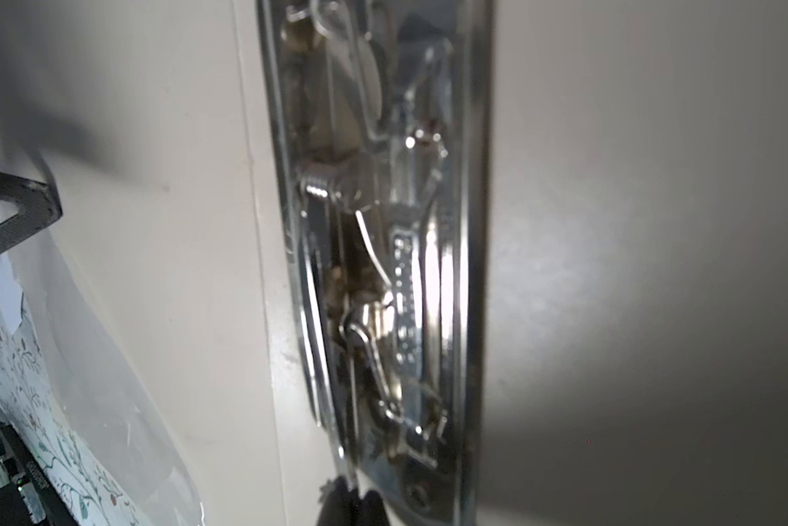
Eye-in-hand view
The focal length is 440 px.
Suppose one were moved onto the camera's line of sight to the other, both keeping their distances. Which of the metal clip near (390, 238) or the opened folder near (699, 192) would be blocked? the metal clip
After turning the image a quarter turn clockwise, would the opened folder near (699, 192) sit below or above the metal clip near (390, 238)? below
If x-coordinates increased from the right edge toward the left edge, would the metal clip near (390, 238) have a lower x-coordinate than the opened folder near (699, 192)? no
If the camera fired its flash, would the opened folder near (699, 192) catch less of that light than the metal clip near (390, 238)? no
